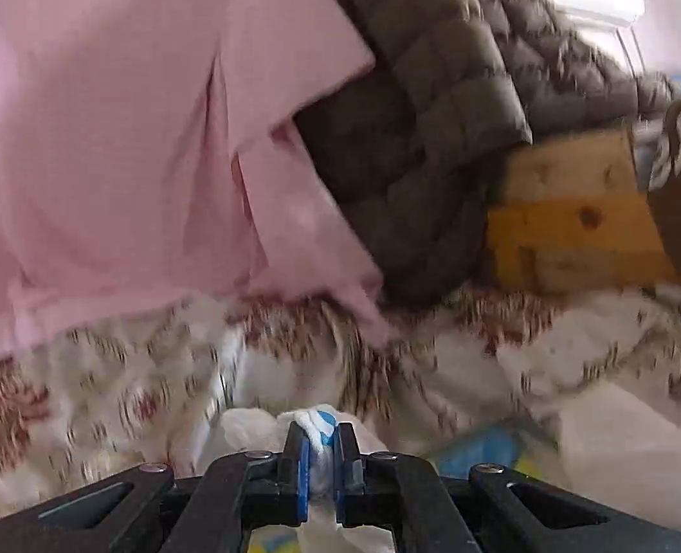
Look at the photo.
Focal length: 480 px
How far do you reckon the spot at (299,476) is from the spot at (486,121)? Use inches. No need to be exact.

~19 in

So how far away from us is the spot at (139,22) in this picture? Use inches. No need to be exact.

~33 in

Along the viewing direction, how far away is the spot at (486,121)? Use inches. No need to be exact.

~19 in

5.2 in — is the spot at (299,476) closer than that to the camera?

yep

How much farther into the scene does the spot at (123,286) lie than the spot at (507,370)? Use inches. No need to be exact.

~12 in

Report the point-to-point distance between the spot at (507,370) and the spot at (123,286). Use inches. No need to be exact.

~23 in

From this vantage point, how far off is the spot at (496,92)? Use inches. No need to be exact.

~20 in

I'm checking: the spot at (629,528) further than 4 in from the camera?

nope

